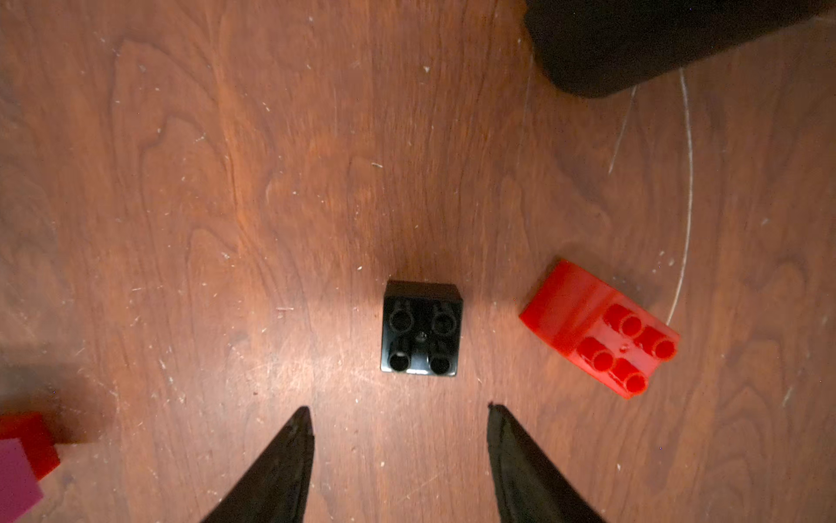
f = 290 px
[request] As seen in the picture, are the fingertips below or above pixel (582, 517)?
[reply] Above.
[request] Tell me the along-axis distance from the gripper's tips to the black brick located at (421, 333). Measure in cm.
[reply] ~3cm.
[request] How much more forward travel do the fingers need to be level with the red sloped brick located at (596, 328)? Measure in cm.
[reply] ~3cm.
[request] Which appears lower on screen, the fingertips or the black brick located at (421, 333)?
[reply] The fingertips.
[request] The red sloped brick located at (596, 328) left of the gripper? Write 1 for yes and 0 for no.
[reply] 0
